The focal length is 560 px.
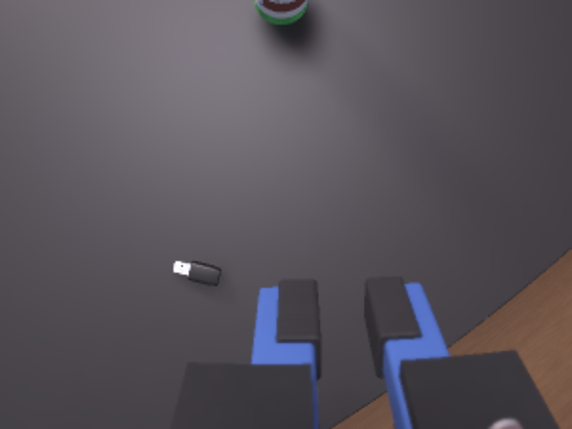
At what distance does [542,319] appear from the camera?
1.356m

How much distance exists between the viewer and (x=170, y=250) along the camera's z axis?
42.6 centimetres

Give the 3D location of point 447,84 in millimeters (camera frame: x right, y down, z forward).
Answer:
(131, -104, 434)

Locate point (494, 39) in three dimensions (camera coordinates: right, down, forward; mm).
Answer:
(178, -146, 437)

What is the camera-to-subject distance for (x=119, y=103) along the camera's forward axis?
428mm

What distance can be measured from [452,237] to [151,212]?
0.236 meters

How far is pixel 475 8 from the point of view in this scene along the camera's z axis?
43.7 cm

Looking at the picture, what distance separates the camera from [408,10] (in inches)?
17.15

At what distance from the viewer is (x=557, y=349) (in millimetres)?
1355

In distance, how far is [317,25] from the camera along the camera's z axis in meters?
0.434

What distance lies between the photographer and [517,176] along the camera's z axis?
0.434 meters
